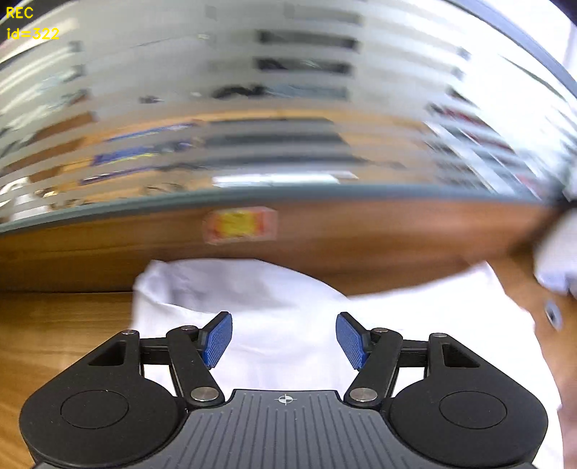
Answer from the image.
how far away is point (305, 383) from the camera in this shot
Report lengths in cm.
Approximately 24.3 centimetres
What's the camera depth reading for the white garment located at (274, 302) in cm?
Approximately 28.7 centimetres
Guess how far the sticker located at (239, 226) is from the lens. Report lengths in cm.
Approximately 28.0 centimetres
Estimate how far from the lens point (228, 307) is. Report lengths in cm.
Approximately 28.1 centimetres
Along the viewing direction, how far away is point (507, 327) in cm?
Approximately 32.2 centimetres
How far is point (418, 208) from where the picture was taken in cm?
Approximately 29.8 centimetres
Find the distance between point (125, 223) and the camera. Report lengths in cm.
Approximately 24.8 centimetres
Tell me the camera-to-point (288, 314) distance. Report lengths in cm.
Approximately 27.2 centimetres
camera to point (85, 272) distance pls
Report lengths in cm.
Approximately 28.5 centimetres
